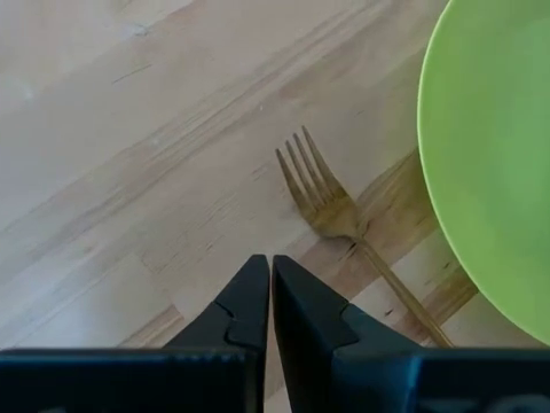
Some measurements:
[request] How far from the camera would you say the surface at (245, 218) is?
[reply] From where the picture was taken, the surface at (245, 218) is about 7.3 in away.
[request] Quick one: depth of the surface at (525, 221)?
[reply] The surface at (525, 221) sits 8.6 in from the camera.
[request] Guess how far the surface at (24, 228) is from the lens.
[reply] The distance between the lens and the surface at (24, 228) is 6.3 in.
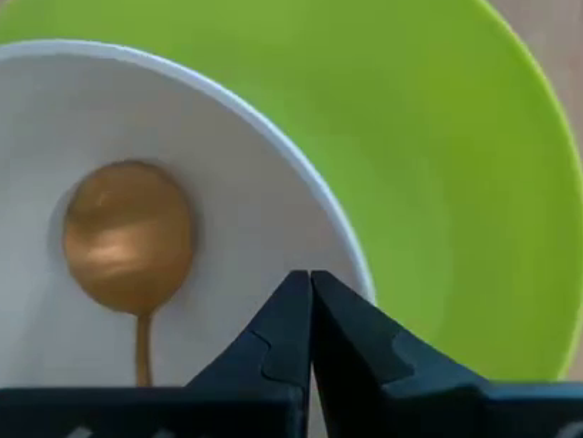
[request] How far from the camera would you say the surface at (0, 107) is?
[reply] From where the picture was taken, the surface at (0, 107) is about 5.4 in away.
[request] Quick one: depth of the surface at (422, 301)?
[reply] The surface at (422, 301) sits 7.7 in from the camera.
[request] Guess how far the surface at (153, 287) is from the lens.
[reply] The distance between the lens and the surface at (153, 287) is 7.2 in.
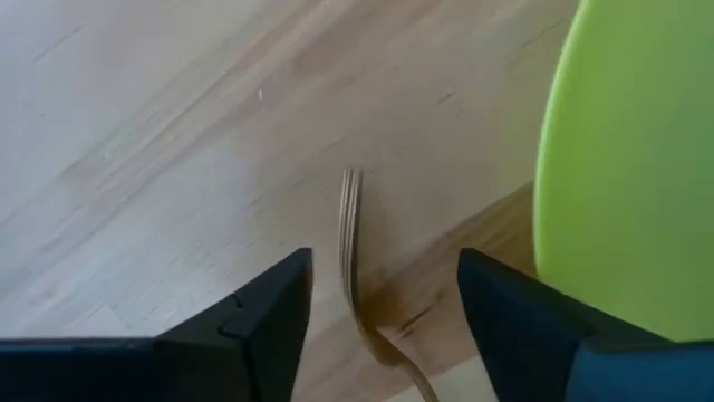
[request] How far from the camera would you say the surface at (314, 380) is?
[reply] From where the picture was taken, the surface at (314, 380) is about 5.1 in away.
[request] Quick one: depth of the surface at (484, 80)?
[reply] The surface at (484, 80) sits 3.9 in from the camera.
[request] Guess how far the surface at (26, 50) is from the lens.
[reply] The distance between the lens and the surface at (26, 50) is 4.4 in.
